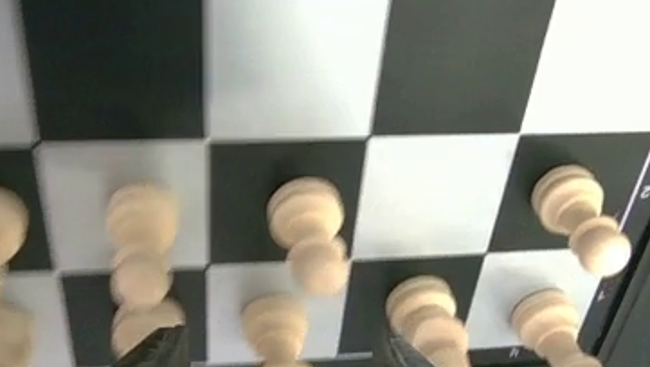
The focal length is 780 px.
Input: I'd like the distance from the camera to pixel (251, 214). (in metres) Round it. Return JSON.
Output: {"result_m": 0.18}
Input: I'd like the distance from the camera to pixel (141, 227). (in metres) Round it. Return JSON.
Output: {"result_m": 0.17}
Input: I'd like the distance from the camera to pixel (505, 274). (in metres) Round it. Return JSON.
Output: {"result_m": 0.21}
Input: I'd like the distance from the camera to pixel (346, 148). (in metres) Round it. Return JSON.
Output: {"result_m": 0.18}
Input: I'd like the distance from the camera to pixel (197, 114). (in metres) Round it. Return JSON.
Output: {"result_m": 0.16}
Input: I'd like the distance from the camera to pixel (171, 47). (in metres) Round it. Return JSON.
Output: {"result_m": 0.15}
